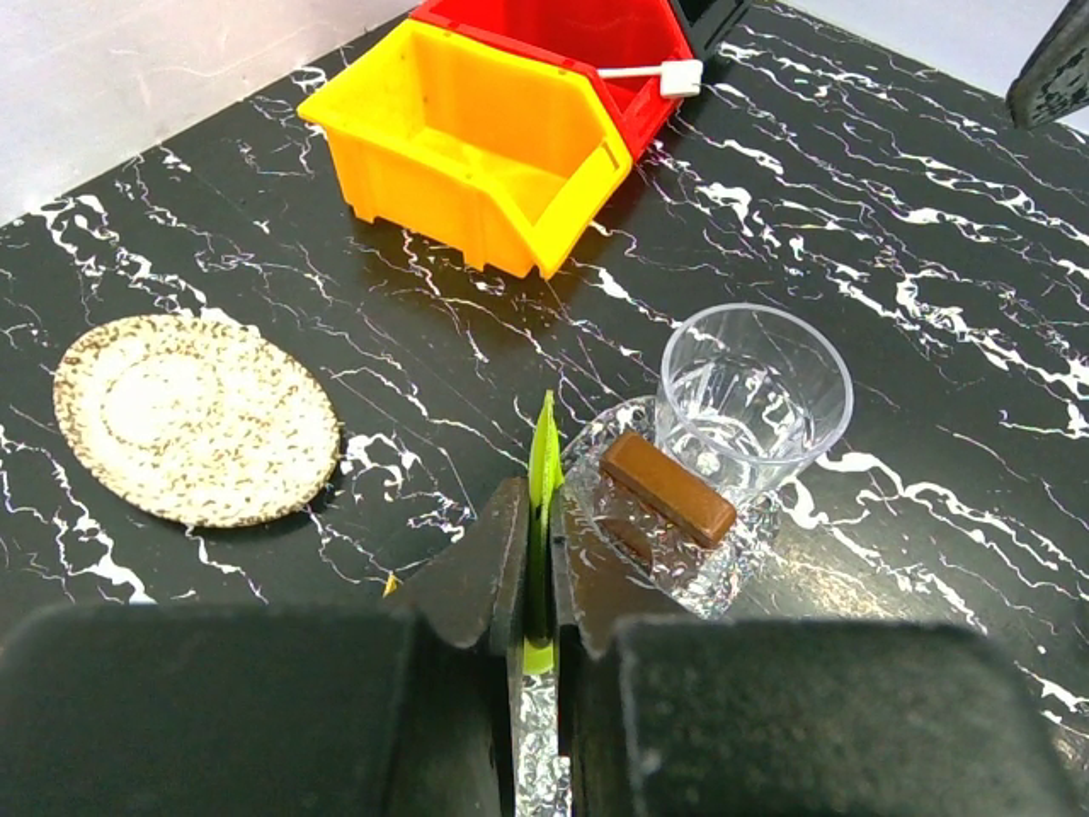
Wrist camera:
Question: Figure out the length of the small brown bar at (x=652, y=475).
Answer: Around 57 millimeters long.

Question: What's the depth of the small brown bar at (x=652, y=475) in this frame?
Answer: Close to 275 millimeters.

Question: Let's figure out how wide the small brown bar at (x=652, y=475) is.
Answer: 21 millimeters

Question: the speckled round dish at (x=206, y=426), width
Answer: I'd say 156 millimeters.

